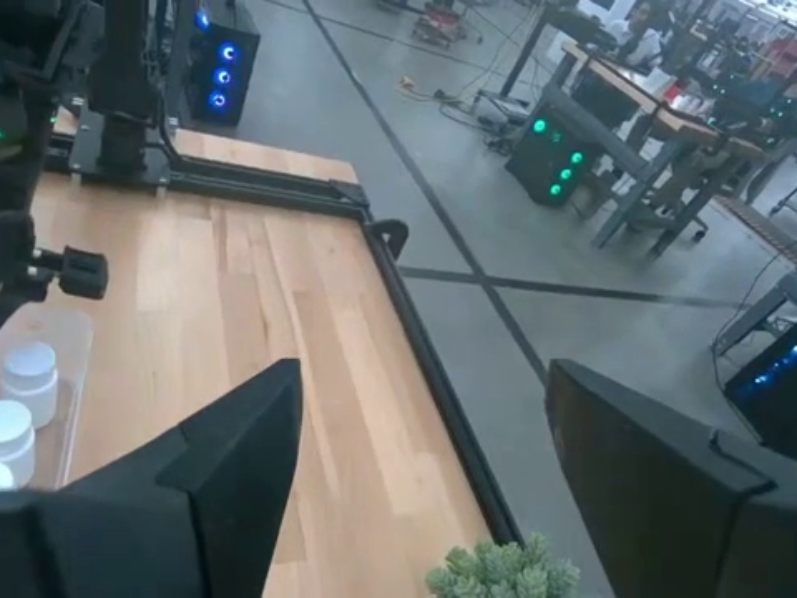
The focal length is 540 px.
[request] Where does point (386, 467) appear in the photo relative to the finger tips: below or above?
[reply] In the photo, point (386, 467) is below the finger tips.
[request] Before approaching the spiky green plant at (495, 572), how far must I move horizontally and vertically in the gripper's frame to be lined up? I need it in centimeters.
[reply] Go 8.1 cm right and 26.1 cm down.
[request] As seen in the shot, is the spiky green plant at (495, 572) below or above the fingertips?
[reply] The spiky green plant at (495, 572) appears below the fingertips in the shot.
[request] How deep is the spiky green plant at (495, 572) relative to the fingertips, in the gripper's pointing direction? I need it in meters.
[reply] 0.189 m forward.
